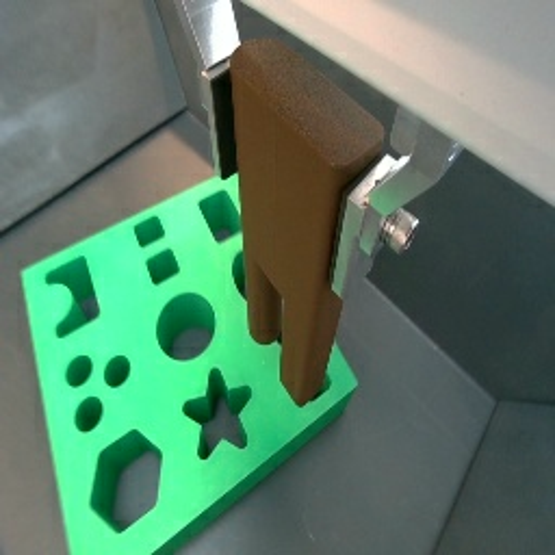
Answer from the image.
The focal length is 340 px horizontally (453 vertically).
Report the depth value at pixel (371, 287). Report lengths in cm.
In this image, the depth of pixel (371, 287) is roughly 39.3cm.
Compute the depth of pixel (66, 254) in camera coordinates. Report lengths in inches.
Pixel (66, 254) appears at a camera distance of 13.0in.
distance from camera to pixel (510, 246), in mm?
The z-distance from the camera to pixel (510, 246) is 286mm.
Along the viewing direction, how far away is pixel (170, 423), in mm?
From the viewpoint of this photo, pixel (170, 423) is 267mm away.
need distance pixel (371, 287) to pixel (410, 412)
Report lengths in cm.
The segment joining pixel (371, 287) and pixel (410, 412) has a length of 11.2cm.
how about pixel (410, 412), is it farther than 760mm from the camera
No
